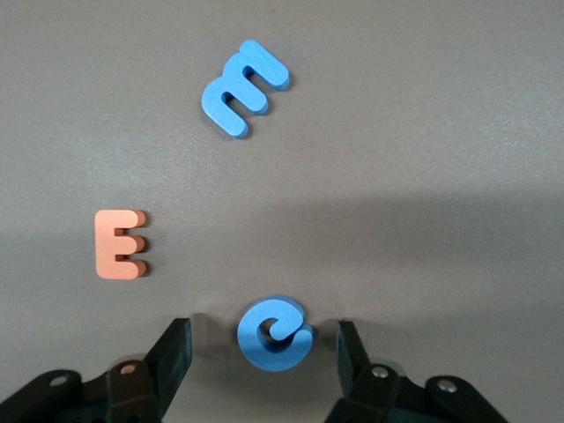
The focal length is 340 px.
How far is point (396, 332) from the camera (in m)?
0.153
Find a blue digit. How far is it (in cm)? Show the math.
Position in the image: (277, 356)
Edges: (258, 301), (291, 367)
Span in pixels = √((291 − 258)² + (367 − 301)²) = 74 px
Physical span ≈ 3.2 cm
Distance from the camera = focal length × physical span ÷ span in pixels = 340 × 3.2 ÷ 74 = 14.7 cm
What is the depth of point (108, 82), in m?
0.155
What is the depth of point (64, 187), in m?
0.160
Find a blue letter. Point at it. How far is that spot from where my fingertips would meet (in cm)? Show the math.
Where the fingertips would meet: at (263, 344), depth ≈ 16.4 cm
Blue letter: at (253, 57), depth ≈ 14.2 cm
Ahead = object depth − fingertip depth = 14.2 − 16.4 = -2.2 cm
Right of the fingertips ≈ -0.3 cm
Down from the fingertips ≈ -12.8 cm
Straight-line distance = √(ahead² + right² + down²) = √((-2.2)² + (-0.3)² + (-12.8)²) = 13.0 cm
